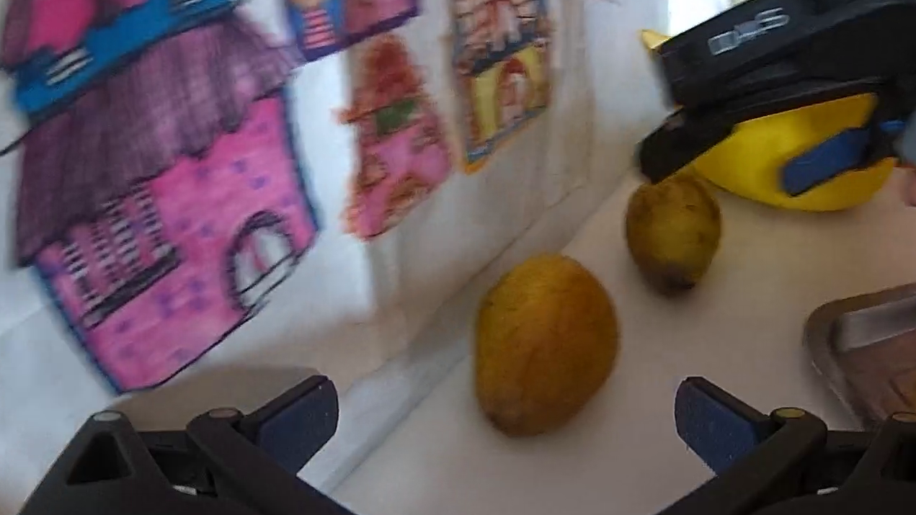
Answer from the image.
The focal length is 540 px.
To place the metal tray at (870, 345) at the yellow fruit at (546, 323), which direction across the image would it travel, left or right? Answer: Left
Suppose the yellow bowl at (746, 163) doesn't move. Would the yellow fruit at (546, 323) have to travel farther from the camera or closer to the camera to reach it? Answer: Farther
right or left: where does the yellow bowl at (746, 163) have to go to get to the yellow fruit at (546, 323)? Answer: Left
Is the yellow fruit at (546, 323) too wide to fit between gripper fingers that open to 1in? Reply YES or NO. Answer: YES
